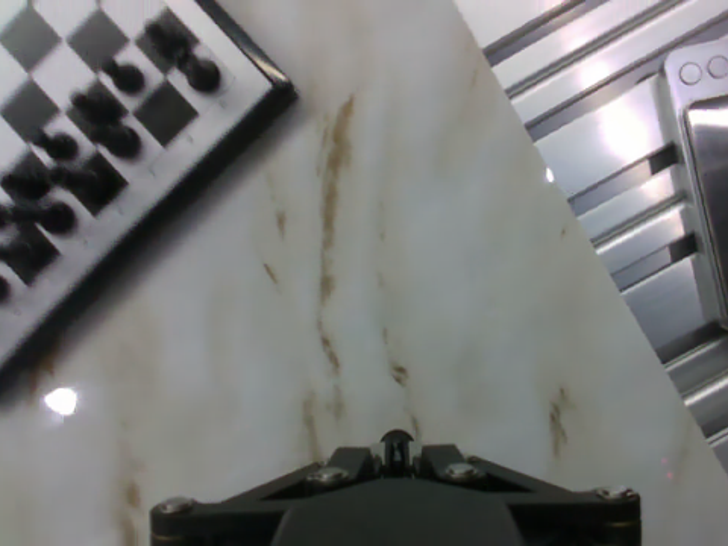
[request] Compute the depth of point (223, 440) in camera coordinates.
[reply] About 33.1 centimeters.
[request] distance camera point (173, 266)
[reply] Somewhere near 33.2 centimeters.
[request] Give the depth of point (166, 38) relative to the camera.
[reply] Point (166, 38) sits about 31.2 centimeters away.
